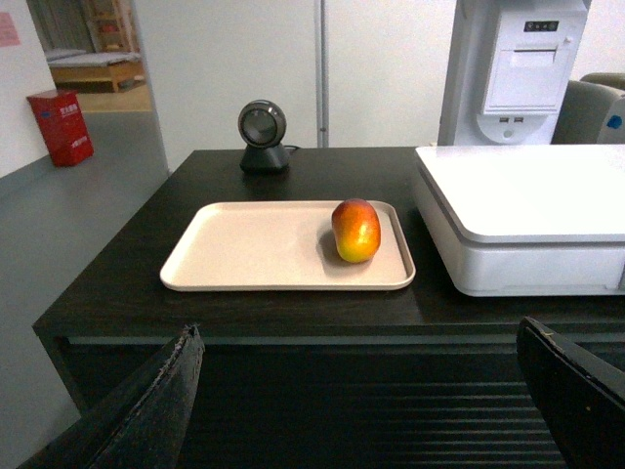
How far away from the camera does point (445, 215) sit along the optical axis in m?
0.447

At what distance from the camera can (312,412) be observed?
0.455 meters

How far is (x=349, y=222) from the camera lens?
18.99 inches

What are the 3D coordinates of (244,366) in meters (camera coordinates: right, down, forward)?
(-0.086, 0.135, 0.426)

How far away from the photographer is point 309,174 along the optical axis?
0.766 meters

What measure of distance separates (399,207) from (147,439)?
58.6 centimetres

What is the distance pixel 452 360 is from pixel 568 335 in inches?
4.72

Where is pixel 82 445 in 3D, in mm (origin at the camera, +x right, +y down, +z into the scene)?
(-39, 32, 62)

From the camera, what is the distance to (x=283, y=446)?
48.2cm

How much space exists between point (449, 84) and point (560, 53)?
169 mm

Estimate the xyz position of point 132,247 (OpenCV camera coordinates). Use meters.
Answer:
(-0.265, 0.006, 0.541)

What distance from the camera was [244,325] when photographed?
0.405 m

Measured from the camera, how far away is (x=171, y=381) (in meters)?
0.081

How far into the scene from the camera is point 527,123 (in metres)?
0.656

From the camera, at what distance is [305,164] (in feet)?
2.678

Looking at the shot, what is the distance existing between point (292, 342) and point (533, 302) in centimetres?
26.3

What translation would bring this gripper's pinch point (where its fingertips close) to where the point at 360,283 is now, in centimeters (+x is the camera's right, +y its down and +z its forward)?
(3.4, 2.3, 34.1)

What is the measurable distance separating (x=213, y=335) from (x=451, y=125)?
0.542 meters

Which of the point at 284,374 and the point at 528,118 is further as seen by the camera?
the point at 528,118

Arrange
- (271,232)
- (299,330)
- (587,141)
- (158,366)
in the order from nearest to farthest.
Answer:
(158,366) → (299,330) → (271,232) → (587,141)

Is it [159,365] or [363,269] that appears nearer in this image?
[159,365]

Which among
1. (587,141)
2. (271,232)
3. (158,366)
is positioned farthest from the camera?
(587,141)

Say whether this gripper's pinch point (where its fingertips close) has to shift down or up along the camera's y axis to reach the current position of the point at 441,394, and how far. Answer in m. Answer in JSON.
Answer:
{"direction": "down", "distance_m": 0.147}

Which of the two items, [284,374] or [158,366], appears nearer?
[158,366]

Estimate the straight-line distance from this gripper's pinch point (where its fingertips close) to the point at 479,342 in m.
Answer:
0.350

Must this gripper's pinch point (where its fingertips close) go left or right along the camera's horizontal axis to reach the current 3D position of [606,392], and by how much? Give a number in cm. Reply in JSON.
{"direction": "right", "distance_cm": 4.3}

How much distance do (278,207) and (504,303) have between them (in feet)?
1.186
